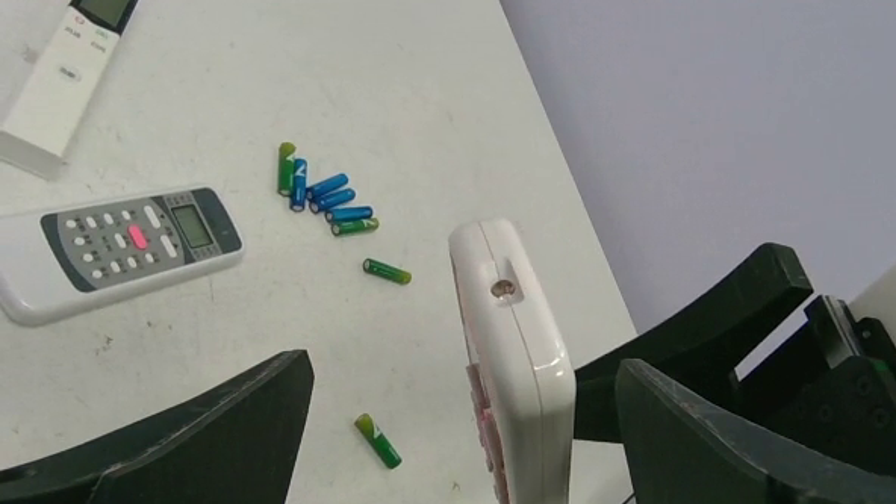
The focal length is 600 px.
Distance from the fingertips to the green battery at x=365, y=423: 11.1 in.
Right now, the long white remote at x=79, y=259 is 10.1 in from the gripper tips.
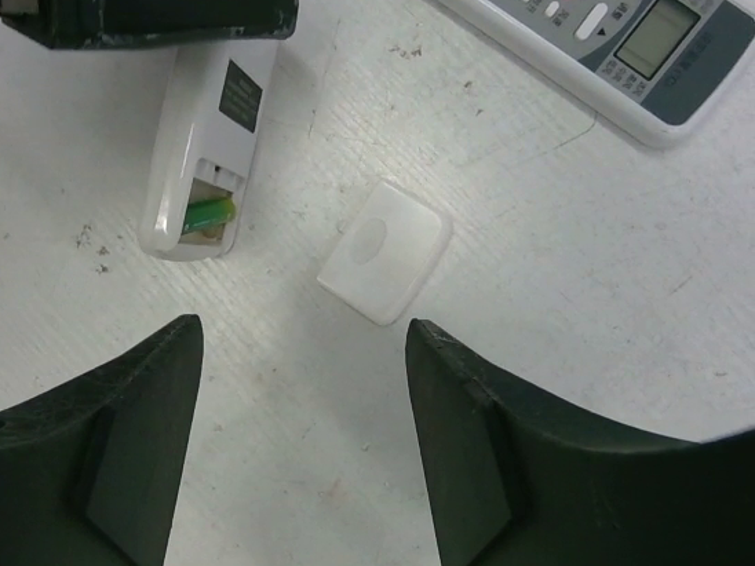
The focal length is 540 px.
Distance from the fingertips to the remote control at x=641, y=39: 6.1 in.
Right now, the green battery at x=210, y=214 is 2.3 in from the gripper tips.
